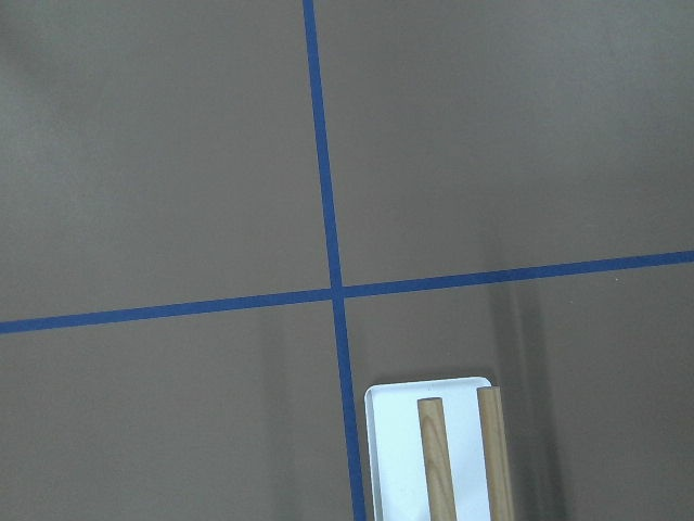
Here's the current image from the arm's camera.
- Find the depth of the point at (264, 431). Give it in centimeters. Digits only.
= 42.2
- Find the depth of the point at (642, 453). Give it in centimeters. Digits only.
= 41.8
- Find the depth of the point at (87, 234). Give it in centimeters. Digits only.
= 44.8
